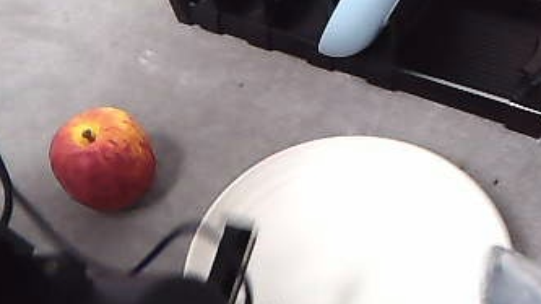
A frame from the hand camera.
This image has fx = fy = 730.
**Is nudging the apple to the left in the camera frame the way to close the gap between it and the gripper?**
no

**If the apple switched sides relative to the gripper, would it end up on the camera's right?**
yes

